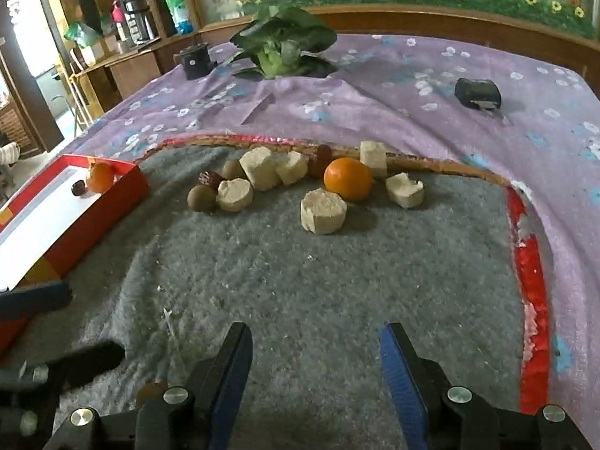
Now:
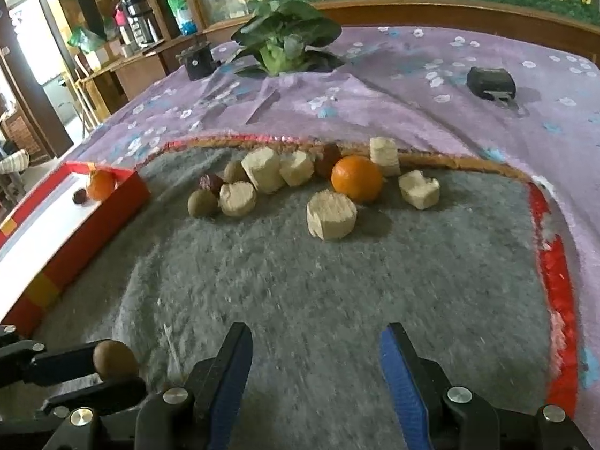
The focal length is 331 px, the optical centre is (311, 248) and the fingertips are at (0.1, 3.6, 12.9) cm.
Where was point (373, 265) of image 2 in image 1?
[360, 257]
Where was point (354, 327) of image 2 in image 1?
[343, 312]
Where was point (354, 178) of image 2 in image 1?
[345, 178]
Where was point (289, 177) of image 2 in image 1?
[284, 175]
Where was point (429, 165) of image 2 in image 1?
[415, 169]
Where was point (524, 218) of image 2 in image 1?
[502, 218]
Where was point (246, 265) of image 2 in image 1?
[242, 255]
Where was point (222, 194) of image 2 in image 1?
[220, 190]
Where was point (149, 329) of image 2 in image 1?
[149, 313]
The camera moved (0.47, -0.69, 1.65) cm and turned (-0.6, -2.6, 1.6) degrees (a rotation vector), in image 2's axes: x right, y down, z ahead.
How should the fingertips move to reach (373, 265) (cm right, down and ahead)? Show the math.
Match in image 1: (360, 257)
Lens distortion: small
With the camera's turn undone = (360, 257) rotated by (0.6, 2.6, -1.6) degrees = (376, 252)
Parallax in y = 252 - 265 = -13 px
Pixels from centre = 252 - 248 = 4 px
Depth = (focal length × move down - pixels from centre × move ahead) / parallax = (331 × (-0.69) - 4 × 1.65) / (-13) = (-228.39 - 6.6) / (-13) = -234.99 / (-13) = 18.1 cm
Right of the camera = (x - centre x) × depth / focal length = (373 - 311) × 18.1 / 331 = 3.4 cm
Down from the camera = (y - centre y) × depth / focal length = (265 - 248) × 18.1 / 331 = 0.9 cm
Offset = (right, down, depth) - fingertips = (3.4, 0.9, 18.1) - (0.1, 3.6, 12.9) = (3.3, -2.7, 5.2) cm
Between the fingers? no
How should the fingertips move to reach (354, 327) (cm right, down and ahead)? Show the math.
Match in image 1: (343, 312)
Lens distortion: small
With the camera's turn undone = (343, 312) rotated by (0.6, 2.6, -1.6) degrees = (360, 308)
Parallax in y = 308 - 327 = -19 px
Pixels from centre = 308 - 248 = 60 px
Depth = (focal length × move down - pixels from centre × move ahead) / parallax = (331 × (-0.69) - 60 × 1.65) / (-19) = (-228.39 - 99) / (-19) = -327.39 / (-19) = 17.2 cm
Right of the camera = (x - centre x) × depth / focal length = (354 - 311) × 17.2 / 331 = 2.2 cm
Down from the camera = (y - centre y) × depth / focal length = (327 - 248) × 17.2 / 331 = 4.1 cm
Offset = (right, down, depth) - fingertips = (2.2, 4.1, 17.2) - (0.1, 3.6, 12.9) = (2.1, 0.5, 4.3) cm
Between the fingers? no
